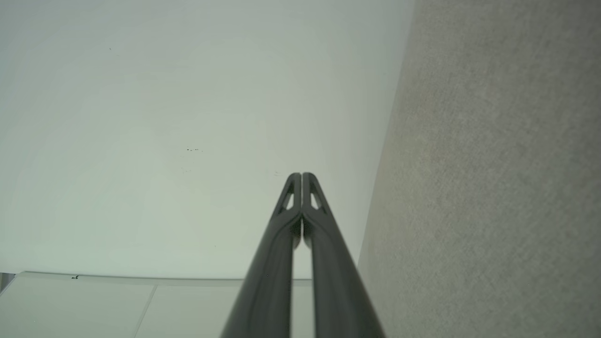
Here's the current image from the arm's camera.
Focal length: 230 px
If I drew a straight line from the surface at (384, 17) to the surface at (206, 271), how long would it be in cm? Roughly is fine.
106 centimeters
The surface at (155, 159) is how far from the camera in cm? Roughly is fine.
68 centimeters
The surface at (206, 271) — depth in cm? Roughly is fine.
95 centimeters
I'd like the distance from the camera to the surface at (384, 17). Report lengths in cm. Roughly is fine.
49 centimeters
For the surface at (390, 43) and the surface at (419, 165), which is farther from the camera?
The surface at (390, 43)
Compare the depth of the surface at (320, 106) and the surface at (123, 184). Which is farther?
The surface at (123, 184)
